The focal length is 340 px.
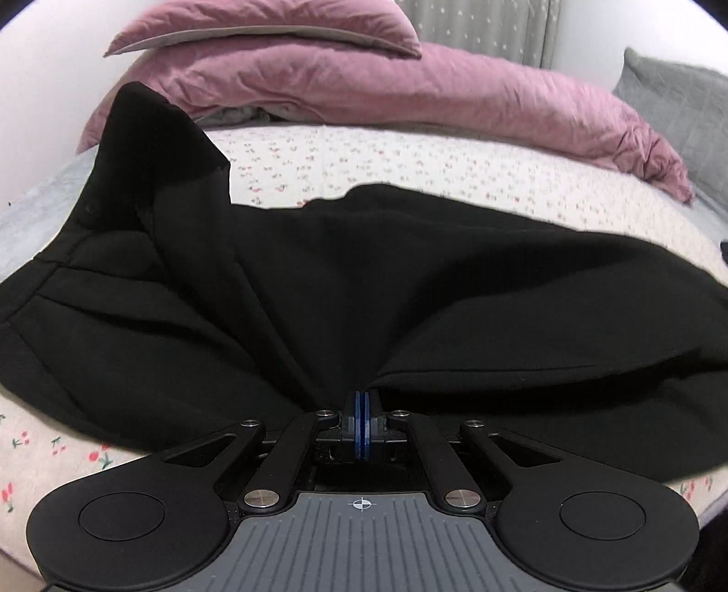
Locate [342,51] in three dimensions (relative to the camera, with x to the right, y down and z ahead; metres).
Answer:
(-0.042, -0.473, 0.537)

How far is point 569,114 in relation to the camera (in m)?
0.628

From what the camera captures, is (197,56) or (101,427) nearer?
(101,427)

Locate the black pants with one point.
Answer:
(410,292)

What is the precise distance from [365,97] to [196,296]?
546 mm

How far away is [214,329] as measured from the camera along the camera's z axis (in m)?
0.163

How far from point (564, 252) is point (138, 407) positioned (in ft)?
0.858

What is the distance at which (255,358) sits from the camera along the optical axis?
0.511 ft

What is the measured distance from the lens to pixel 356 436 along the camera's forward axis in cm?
9.8

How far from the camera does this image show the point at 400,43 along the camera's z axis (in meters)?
0.547

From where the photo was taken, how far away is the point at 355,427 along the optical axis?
0.102 m

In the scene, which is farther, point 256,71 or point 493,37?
point 493,37

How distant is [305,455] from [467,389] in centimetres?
9.7

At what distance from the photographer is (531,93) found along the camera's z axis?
598 millimetres

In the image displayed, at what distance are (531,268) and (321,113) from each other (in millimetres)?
549

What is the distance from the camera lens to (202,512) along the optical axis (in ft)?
0.163

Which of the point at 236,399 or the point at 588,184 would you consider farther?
the point at 588,184

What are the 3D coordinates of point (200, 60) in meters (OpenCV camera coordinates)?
(-0.317, -0.462, 0.490)
